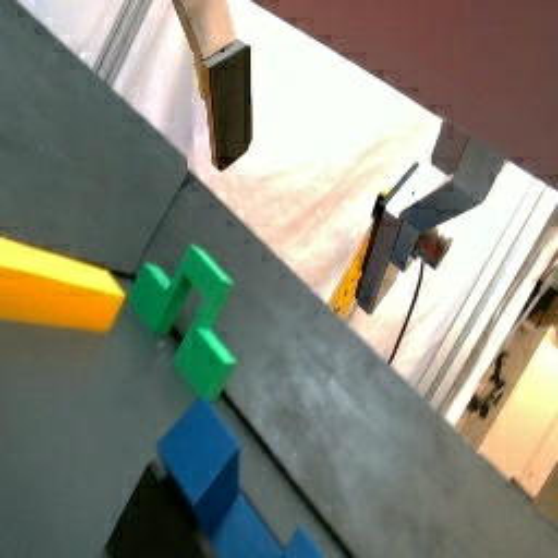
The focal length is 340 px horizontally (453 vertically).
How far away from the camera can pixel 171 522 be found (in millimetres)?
182

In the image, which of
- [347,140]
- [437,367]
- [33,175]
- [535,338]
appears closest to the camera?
[33,175]

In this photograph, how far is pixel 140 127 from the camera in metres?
0.54

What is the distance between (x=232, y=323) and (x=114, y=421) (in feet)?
0.77

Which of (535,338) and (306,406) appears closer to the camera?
(306,406)

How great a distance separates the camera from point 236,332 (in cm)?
48.6

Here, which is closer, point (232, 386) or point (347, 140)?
point (232, 386)

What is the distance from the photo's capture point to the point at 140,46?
32.11 inches

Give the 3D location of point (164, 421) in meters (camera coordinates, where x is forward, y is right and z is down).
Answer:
(0.320, -0.102, 0.099)

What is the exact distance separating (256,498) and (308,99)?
53.9 centimetres

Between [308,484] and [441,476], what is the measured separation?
16.9cm

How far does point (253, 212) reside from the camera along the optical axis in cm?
66.5

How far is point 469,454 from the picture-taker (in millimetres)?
437

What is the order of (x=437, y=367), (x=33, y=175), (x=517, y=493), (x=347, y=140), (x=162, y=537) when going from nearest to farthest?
(x=162, y=537)
(x=33, y=175)
(x=517, y=493)
(x=437, y=367)
(x=347, y=140)

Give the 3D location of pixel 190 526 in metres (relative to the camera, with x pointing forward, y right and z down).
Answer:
(0.179, -0.043, 0.097)

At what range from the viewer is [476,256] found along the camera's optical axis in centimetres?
54.6

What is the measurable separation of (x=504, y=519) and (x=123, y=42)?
3.336 feet

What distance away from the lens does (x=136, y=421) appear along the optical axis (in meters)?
0.29

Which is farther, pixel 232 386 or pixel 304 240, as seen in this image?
pixel 304 240

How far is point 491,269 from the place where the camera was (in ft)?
1.74

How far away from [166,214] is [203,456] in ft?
1.57

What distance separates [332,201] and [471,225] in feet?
0.76

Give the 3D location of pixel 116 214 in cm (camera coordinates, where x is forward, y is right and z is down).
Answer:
(48.6, -22.3, -7.2)
